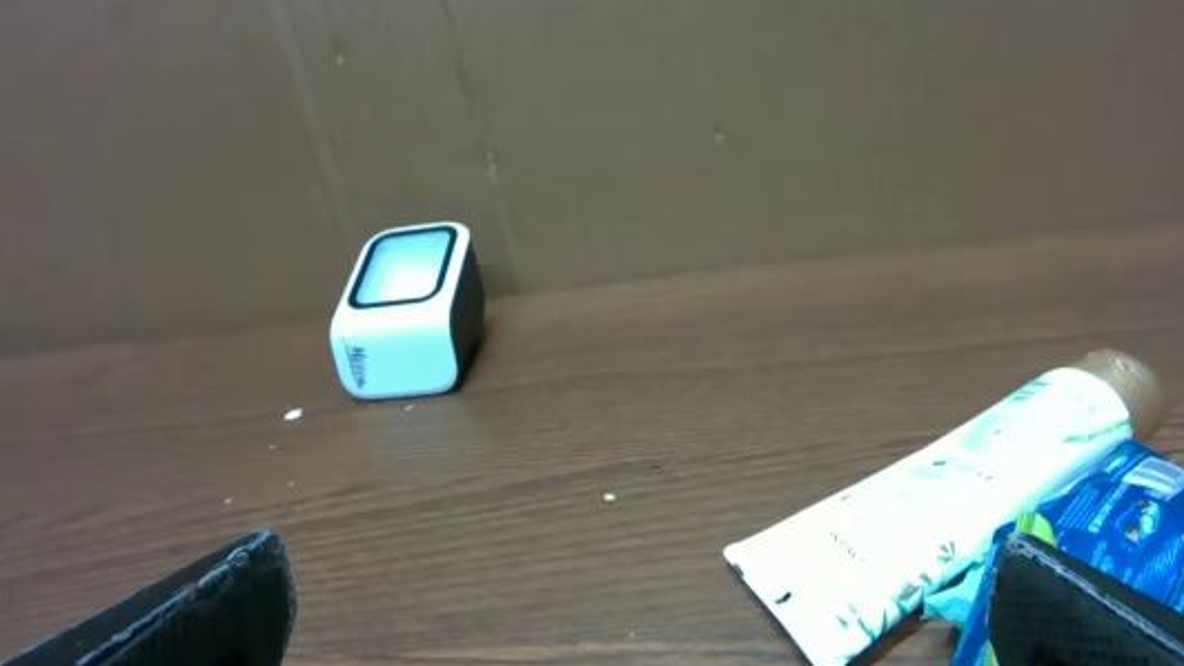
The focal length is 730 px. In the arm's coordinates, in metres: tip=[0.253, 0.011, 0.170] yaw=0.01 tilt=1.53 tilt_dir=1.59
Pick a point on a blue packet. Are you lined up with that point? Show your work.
Blue packet: at (1140, 522)
Spot straight below the gripper: below the picture
Error right in the picture ≈ 0.156 m
Error up in the picture ≈ 0.121 m
Picture right, in the arm's axes = (cos(yaw), sin(yaw)) = (cos(0.01), sin(0.01)) = (1.000, 0.010)
Picture up, in the arm's axes = (-sin(yaw), cos(yaw)) = (-0.010, 1.000)
Move = error right * picture right + error up * picture up = 0.156 * (1.000, 0.010) + 0.121 * (-0.010, 1.000) = (0.155, 0.123) m
Target = tip + move = (0.253, 0.011) + (0.155, 0.123) = (0.408, 0.134) m
Distance to move = sqrt(0.155^2 + 0.123^2) = 0.198 m
Lined up (within 0.02 m)? 0.198 >= 0.02, so no
